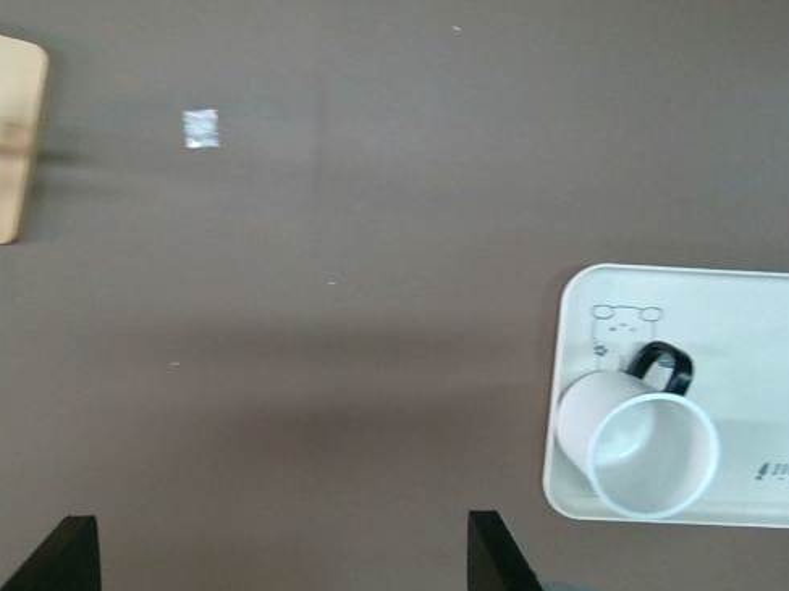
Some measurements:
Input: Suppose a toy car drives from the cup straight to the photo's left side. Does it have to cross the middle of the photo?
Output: yes
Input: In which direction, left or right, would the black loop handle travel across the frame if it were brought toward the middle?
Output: left
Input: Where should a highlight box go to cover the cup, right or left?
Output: right
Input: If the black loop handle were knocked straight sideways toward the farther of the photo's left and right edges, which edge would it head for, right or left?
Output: left
